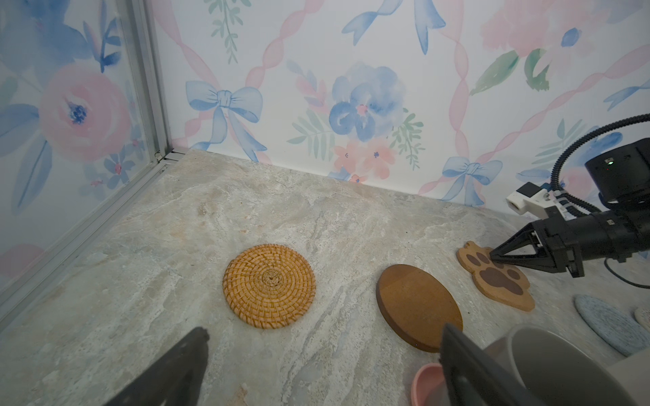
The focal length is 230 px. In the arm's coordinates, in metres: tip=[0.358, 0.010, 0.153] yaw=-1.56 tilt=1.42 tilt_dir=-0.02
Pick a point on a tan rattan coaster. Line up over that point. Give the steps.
Tan rattan coaster: at (269, 281)
Going straight down, the gripper lands: below the image
Gap right in the image ≈ -0.030 m
Gap up in the image ≈ 0.128 m
Image right, in the arm's axes = (cos(yaw), sin(yaw)) = (cos(-1.56), sin(-1.56)) = (0.011, -1.000)
Image up, in the arm's axes = (-sin(yaw), cos(yaw)) = (1.000, 0.011)
Move = gap right × image right + gap up × image up = -0.030 × (0.011, -1.000) + 0.128 × (1.000, 0.011) = (0.128, 0.031) m
Target = tip + move = (0.358, 0.010) + (0.128, 0.031) = (0.486, 0.041) m
Length of the move = √(0.128² + 0.031²) = 0.132 m
Lined up already (within 0.02 m)? 0.132 ≥ 0.02, so no
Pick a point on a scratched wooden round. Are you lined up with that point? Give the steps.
Scratched wooden round: at (416, 303)
Going straight down, the gripper lands: below the image
Gap right in the image ≈ 0.155 m
Gap up in the image ≈ 0.121 m
Image right, in the arm's axes = (cos(yaw), sin(yaw)) = (cos(-1.56), sin(-1.56)) = (0.011, -1.000)
Image up, in the arm's axes = (-sin(yaw), cos(yaw)) = (1.000, 0.011)
Move = gap right × image right + gap up × image up = 0.155 × (0.011, -1.000) + 0.121 × (1.000, 0.011) = (0.123, -0.154) m
Target = tip + move = (0.358, 0.010) + (0.123, -0.154) = (0.481, -0.144) m
Length of the move = √(0.123² + (-0.154)²) = 0.197 m
Lined up (within 0.02 m)? 0.197 ≥ 0.02, so no
